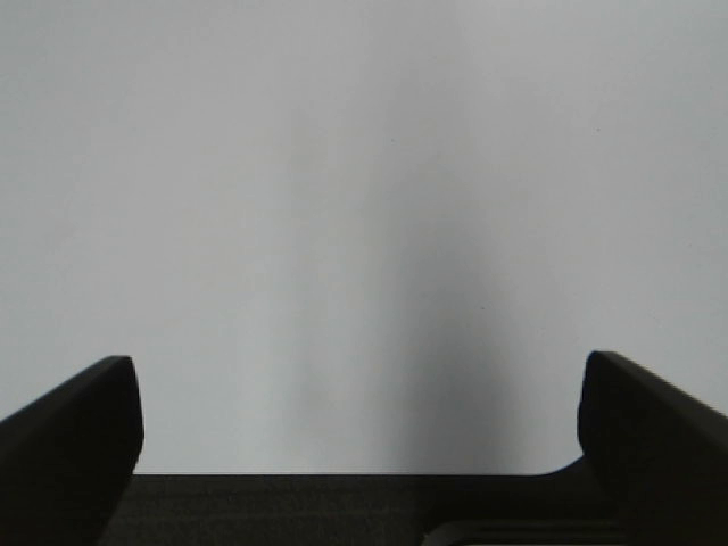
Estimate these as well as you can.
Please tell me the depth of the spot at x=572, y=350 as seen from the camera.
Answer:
14 inches
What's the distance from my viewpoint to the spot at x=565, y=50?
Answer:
16 inches
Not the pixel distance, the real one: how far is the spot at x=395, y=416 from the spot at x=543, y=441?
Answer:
3 inches
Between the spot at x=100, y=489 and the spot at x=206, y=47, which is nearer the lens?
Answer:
the spot at x=100, y=489
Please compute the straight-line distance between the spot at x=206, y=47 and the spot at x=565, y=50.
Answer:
10 inches
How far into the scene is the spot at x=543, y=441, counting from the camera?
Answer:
13 inches
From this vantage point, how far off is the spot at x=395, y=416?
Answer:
13 inches
